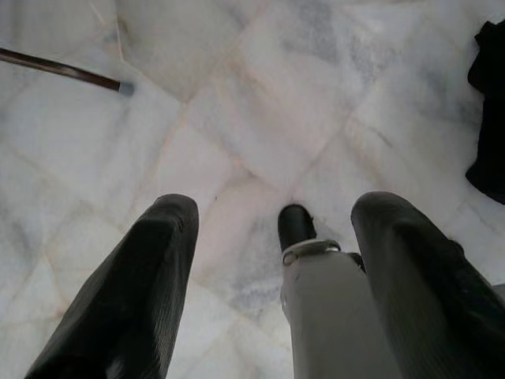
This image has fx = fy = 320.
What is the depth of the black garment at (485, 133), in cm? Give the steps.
Real size ≈ 32.1 cm
Edge pixels: (485, 24), (485, 193)
Size in pixels = 193 − 24 = 169 px
Depth = focal length × real size ÷ size in pixels = 320 × 32.1 ÷ 169 = 60.8 cm
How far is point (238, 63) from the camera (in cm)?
63.5
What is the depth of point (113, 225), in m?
0.66
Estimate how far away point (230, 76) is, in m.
0.64
